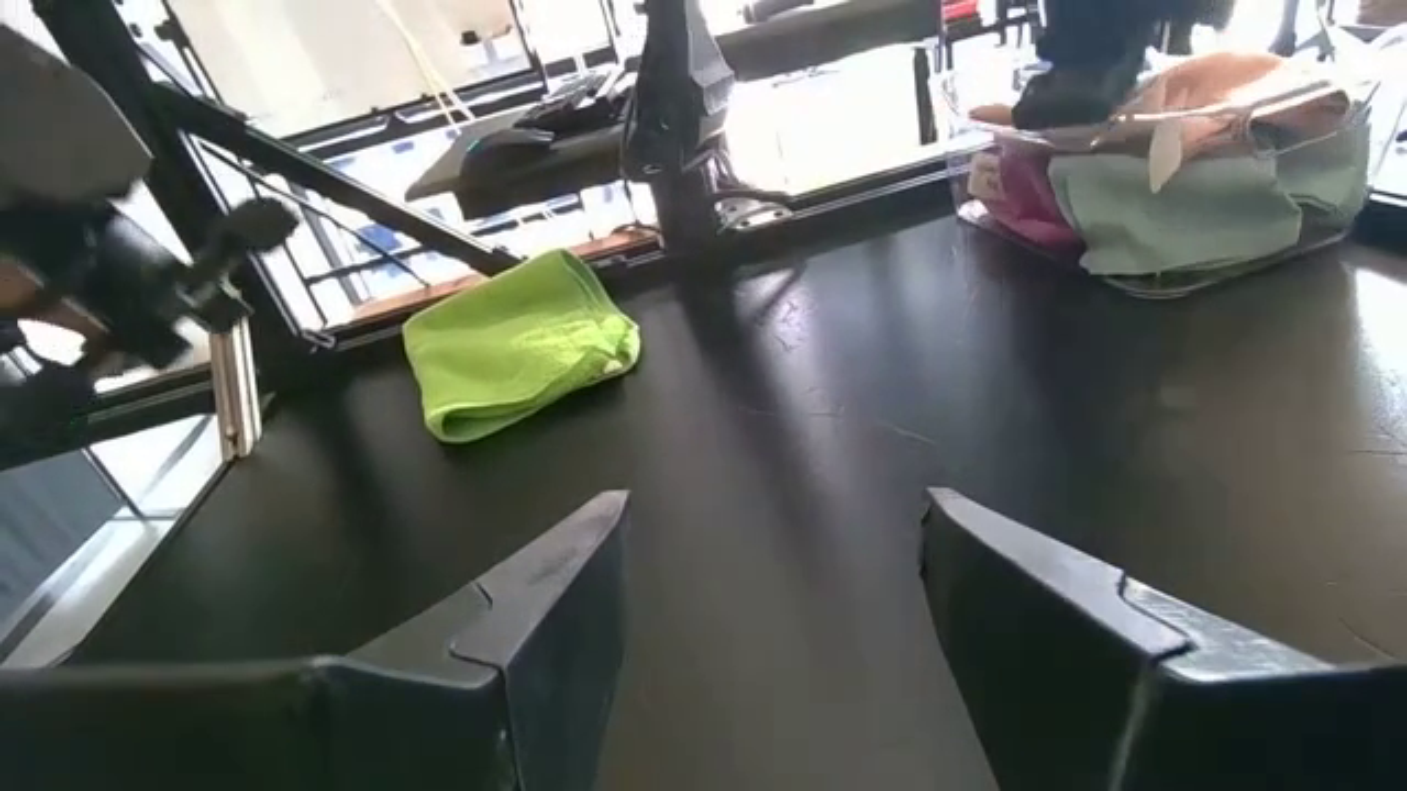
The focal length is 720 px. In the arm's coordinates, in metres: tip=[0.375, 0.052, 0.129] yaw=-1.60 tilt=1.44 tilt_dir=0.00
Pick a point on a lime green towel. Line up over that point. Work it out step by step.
Lime green towel: at (524, 339)
Spot straight below the gripper: below the picture
Error right in the picture ≈ -0.173 m
Error up in the picture ≈ 0.373 m
Picture right, in the arm's axes = (cos(yaw), sin(yaw)) = (cos(-1.60), sin(-1.60)) = (-0.029, -1.000)
Picture up, in the arm's axes = (-sin(yaw), cos(yaw)) = (1.000, -0.029)
Move = error right × picture right + error up × picture up = -0.173 × (-0.029, -1.000) + 0.373 × (1.000, -0.029) = (0.378, 0.162) m
New position = tip + move = (0.375, 0.052) + (0.378, 0.162) = (0.753, 0.214) m
Length of the move = √(0.378² + 0.162²) = 0.411 m
Lined up before moving (within 0.02 m)? 0.411 ≥ 0.02, so no
